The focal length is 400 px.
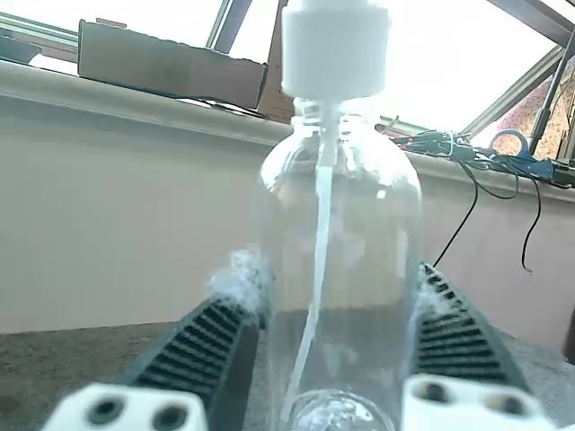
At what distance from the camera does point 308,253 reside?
4.28 inches

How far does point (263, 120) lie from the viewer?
474mm

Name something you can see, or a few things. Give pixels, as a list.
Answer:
- clear bottle (337, 243)

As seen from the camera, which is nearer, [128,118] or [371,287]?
[371,287]

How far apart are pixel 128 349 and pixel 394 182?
0.407 m

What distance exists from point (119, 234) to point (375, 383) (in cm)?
40.1

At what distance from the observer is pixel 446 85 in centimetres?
103.4

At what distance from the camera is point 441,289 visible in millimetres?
107

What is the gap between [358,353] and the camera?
115mm

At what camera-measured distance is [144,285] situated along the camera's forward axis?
48.0cm

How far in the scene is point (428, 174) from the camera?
26.55 inches

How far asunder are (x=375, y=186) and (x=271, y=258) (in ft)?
0.113

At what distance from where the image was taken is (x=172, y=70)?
0.410 metres

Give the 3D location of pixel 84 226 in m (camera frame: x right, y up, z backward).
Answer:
(-0.217, -0.013, -0.436)

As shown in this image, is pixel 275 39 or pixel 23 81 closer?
pixel 23 81

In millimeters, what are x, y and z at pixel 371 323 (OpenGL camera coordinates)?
(23, -30, -111)

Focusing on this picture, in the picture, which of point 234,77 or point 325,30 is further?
point 234,77

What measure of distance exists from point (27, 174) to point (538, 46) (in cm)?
110.4
